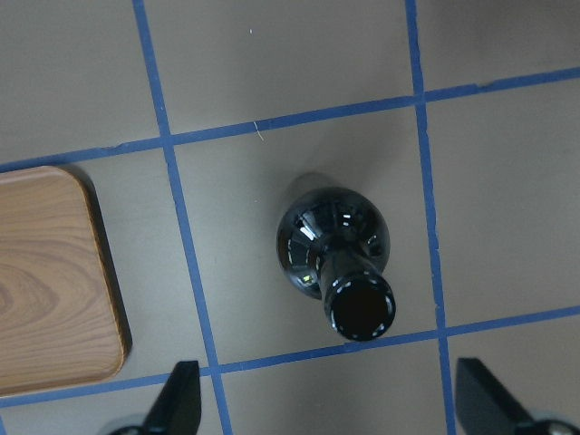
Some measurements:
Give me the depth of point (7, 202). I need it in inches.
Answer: About 15.9 in.
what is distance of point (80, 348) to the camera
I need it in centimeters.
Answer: Roughly 43.2 cm from the viewpoint.
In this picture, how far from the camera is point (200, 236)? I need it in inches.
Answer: Depth: 16.3 in.
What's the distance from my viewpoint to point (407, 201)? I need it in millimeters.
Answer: Looks like 413 mm.
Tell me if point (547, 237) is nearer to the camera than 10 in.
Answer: No.
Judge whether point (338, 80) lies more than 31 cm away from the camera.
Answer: Yes.
